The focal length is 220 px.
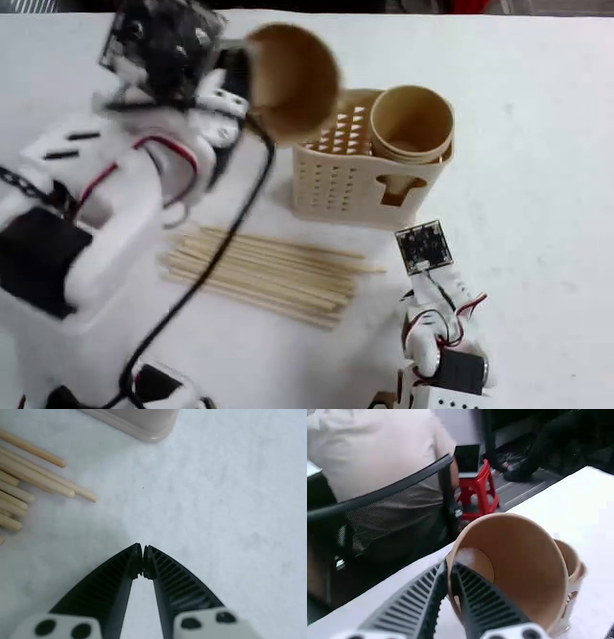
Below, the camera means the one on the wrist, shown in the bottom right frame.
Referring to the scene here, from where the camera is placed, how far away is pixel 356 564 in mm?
861

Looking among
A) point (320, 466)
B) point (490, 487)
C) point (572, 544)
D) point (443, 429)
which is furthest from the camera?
point (490, 487)

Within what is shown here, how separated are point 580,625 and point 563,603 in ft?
0.94

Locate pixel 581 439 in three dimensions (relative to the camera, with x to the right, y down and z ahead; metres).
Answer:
(0.948, -0.667, 1.708)

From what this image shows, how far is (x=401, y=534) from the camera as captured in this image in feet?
2.51

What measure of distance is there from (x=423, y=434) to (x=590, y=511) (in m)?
0.59

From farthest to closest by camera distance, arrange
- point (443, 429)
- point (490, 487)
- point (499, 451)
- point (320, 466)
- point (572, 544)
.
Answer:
1. point (499, 451)
2. point (490, 487)
3. point (443, 429)
4. point (320, 466)
5. point (572, 544)

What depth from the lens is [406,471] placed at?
29.28 inches

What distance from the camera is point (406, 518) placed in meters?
0.74

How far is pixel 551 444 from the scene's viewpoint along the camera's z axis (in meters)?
1.75

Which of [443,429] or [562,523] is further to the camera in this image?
[443,429]

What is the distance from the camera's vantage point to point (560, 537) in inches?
20.37

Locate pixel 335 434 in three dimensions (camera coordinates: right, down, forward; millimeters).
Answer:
(-372, -268, 648)

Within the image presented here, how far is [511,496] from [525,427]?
104.3cm

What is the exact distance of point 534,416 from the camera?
232.9 cm

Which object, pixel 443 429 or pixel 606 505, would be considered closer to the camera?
pixel 606 505

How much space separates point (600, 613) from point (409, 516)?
0.59 m

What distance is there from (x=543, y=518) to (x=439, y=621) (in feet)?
1.21

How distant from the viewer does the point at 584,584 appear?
418 millimetres

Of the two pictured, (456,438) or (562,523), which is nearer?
(562,523)

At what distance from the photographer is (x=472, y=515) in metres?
1.59

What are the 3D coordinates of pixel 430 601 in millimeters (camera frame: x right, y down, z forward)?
(-13, 34, 96)

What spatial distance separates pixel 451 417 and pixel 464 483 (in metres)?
0.82
